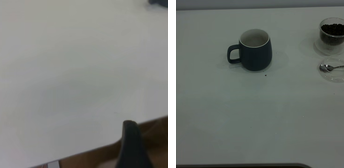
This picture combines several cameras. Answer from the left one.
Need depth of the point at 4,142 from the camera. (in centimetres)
46.5 centimetres.

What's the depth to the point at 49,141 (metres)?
0.459 metres.

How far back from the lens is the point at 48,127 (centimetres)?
47.1 centimetres.

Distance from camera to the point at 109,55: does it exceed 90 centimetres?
No.

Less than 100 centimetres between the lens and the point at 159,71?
Yes.

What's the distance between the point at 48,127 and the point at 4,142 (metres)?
0.096 metres.

